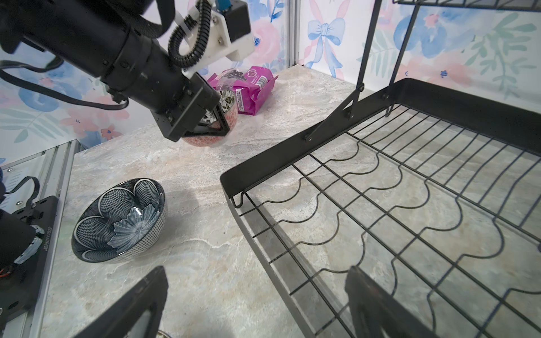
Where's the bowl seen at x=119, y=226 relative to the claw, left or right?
Going by the photo, left.
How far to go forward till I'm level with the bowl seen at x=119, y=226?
Around 15.7 cm forward.
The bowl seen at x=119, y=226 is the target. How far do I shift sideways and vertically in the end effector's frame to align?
It's 21.3 cm left and 11.3 cm down in the gripper's frame.
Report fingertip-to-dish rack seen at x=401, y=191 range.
About 27.0 cm straight-line.
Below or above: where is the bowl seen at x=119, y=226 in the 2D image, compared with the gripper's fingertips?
In the 2D image, the bowl seen at x=119, y=226 is above the gripper's fingertips.
